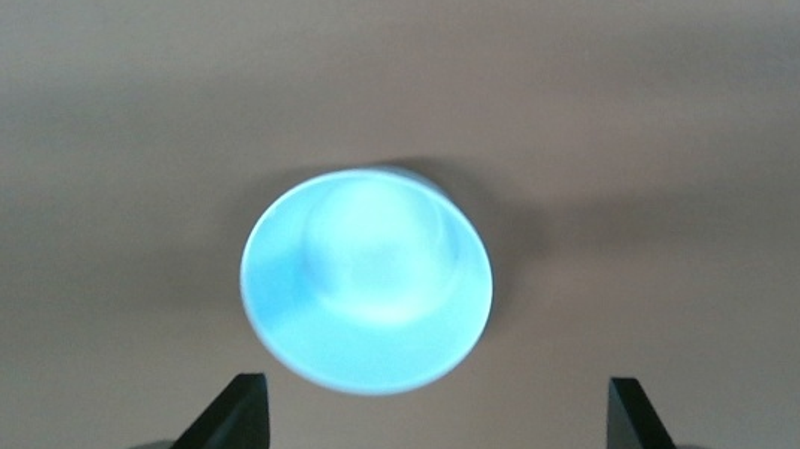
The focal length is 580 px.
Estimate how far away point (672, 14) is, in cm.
28.3
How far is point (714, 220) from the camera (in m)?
0.320
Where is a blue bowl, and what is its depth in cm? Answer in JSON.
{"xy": [366, 275], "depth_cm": 32.1}
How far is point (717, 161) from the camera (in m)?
0.309
